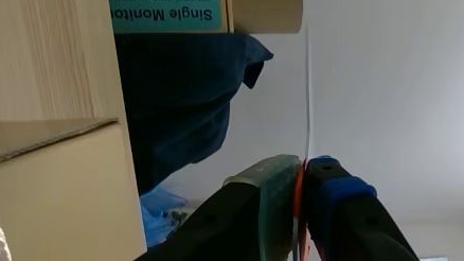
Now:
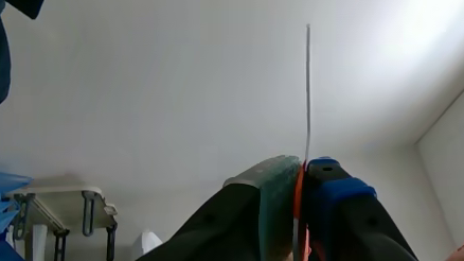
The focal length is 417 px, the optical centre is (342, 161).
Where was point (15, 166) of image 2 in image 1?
[177, 188]
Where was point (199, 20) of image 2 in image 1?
[353, 83]
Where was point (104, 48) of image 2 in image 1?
[269, 100]
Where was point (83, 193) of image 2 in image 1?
hidden
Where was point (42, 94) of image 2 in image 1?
hidden
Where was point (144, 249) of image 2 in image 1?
out of view
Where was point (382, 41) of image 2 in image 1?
out of view
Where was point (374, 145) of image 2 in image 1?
out of view
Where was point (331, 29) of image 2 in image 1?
out of view
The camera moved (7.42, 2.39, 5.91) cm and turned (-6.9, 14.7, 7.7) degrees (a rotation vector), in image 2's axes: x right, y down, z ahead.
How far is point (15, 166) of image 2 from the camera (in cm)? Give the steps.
In image 1: (177, 188)
Lens distortion: too large to triangulate
Estimated depth ≈ 167.9 cm
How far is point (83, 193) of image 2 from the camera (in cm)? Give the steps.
In image 1: hidden, so can't triangulate
Estimated depth ≈ 184.0 cm
